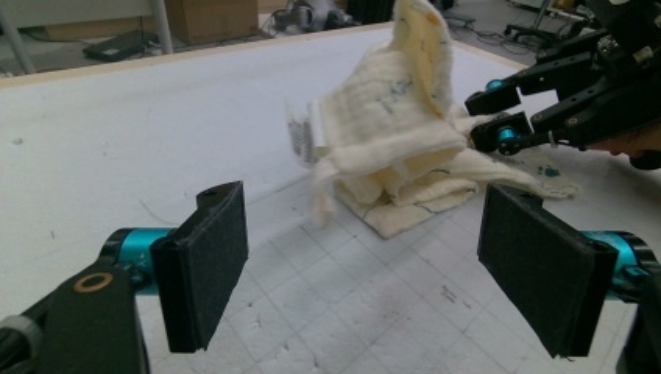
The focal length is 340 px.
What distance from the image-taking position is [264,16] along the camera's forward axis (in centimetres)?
255.5

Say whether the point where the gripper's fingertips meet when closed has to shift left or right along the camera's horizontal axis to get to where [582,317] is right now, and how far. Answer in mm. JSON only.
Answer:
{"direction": "right", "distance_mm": 39}

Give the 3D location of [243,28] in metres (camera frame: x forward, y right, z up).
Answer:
(2.326, -0.600, 1.093)

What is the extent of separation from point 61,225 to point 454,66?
0.43 meters

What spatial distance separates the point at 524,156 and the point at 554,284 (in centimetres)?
24.0

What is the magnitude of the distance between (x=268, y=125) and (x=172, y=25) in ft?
7.67

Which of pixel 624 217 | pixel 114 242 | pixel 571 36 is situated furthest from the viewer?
pixel 571 36

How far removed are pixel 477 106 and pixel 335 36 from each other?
0.26m

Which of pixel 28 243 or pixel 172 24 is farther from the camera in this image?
pixel 172 24

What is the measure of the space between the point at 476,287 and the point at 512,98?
7.28 inches

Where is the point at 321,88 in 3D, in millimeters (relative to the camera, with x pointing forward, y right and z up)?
(338, -9, 99)

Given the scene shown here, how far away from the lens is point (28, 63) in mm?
1373

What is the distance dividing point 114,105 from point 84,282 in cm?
26.2

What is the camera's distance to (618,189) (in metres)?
0.26

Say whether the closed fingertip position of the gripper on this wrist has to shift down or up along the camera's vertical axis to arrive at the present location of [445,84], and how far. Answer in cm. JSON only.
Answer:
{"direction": "up", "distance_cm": 5.8}

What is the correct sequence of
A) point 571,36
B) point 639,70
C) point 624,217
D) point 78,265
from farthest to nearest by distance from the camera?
point 571,36 → point 624,217 → point 639,70 → point 78,265

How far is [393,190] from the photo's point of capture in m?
0.20

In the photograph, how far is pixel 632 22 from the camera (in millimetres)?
195

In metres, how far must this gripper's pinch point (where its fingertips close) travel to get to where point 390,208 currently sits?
0.10

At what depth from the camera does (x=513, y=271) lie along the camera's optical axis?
0.09m

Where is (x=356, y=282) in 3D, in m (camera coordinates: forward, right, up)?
(0.168, 0.013, -0.048)

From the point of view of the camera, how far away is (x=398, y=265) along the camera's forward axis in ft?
0.59

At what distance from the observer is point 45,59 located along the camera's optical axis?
175.9 centimetres

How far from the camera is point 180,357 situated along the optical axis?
13.2 cm

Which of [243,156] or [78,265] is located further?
[243,156]

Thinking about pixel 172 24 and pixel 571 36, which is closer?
pixel 172 24

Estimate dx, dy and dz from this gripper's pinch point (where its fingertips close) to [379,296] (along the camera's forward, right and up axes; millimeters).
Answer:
(50, 14, -46)
